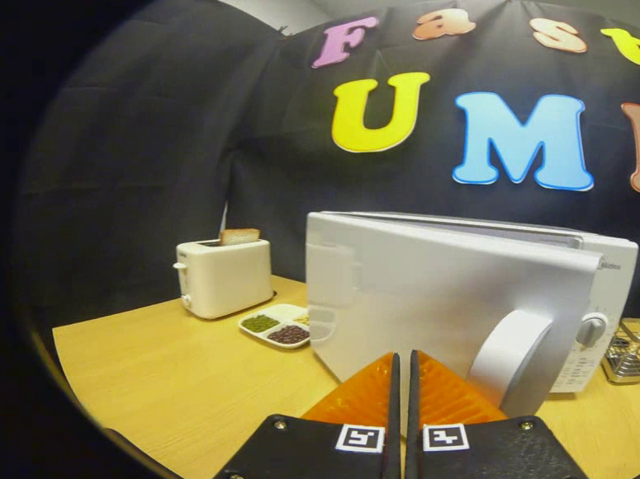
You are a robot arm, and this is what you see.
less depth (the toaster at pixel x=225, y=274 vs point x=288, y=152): The toaster at pixel x=225, y=274.
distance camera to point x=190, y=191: 88.9 centimeters.
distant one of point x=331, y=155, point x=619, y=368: Point x=331, y=155.
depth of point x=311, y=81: 82.7 centimeters.
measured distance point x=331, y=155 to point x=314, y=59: 53.3 centimeters.
